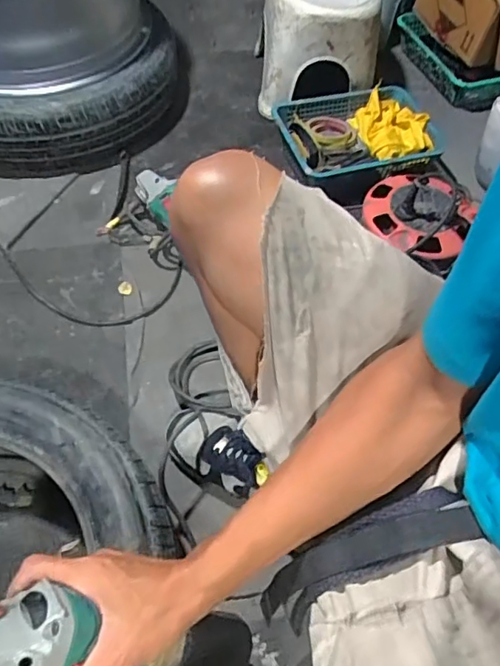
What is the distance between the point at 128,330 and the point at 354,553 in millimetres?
610

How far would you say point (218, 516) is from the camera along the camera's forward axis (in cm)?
75.9

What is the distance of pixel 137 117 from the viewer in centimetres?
108.9

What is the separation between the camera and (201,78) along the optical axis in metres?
1.242

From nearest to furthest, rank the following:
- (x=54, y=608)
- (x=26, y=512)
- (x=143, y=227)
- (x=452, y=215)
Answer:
(x=54, y=608), (x=26, y=512), (x=452, y=215), (x=143, y=227)

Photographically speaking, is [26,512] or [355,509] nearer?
[355,509]

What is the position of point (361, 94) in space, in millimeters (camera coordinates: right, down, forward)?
(232, -497, 1123)

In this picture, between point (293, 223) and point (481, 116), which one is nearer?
point (293, 223)

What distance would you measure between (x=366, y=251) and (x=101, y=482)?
0.381 meters

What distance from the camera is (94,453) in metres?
0.630

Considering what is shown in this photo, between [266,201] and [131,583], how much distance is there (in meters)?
0.313

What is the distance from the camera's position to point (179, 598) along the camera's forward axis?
40.9 centimetres

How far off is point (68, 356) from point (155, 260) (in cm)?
22.9

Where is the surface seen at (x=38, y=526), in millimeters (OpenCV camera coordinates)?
(-279, 257, 746)

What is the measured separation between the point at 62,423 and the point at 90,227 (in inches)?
19.09

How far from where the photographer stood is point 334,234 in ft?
1.467

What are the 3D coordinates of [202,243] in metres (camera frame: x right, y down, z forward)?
(-0.039, -0.075, 0.455)

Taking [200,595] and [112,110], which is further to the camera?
[112,110]

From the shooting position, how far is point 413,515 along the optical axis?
1.267 feet

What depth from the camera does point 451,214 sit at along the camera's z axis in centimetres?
91.7

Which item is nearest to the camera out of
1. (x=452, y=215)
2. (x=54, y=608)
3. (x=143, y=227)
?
(x=54, y=608)

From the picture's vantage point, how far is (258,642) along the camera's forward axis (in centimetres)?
66.9

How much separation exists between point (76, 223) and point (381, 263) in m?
0.736
